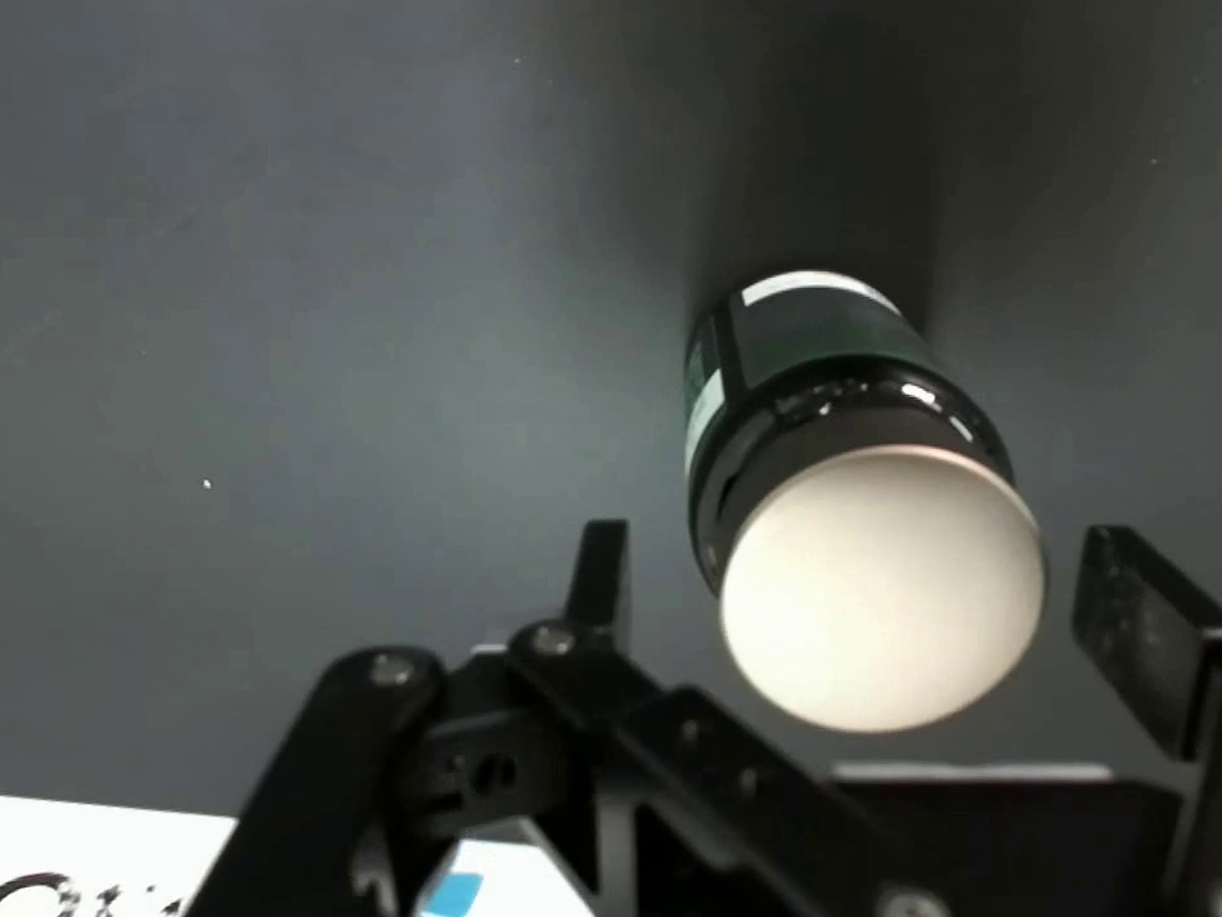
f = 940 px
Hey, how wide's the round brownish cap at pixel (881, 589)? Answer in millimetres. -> Approximately 53mm.
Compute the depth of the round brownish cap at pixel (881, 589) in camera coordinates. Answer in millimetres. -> Approximately 156mm.
